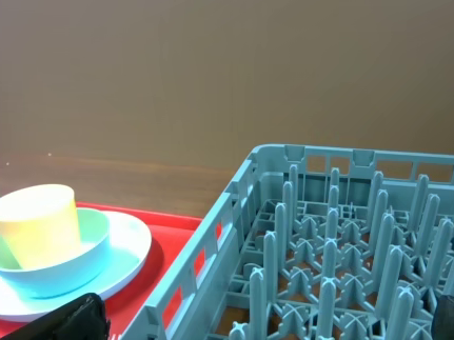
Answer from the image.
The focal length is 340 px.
To measure how far the yellow cup is from the gripper, holding the tape's zero end at the gripper, which way would the tape run as seen from the camera, right or left? -> Left
If you guide a person facing the camera toward the yellow cup by clock directions, with 12 straight ahead, is it closer to 3 o'clock or 9 o'clock? -> 3 o'clock
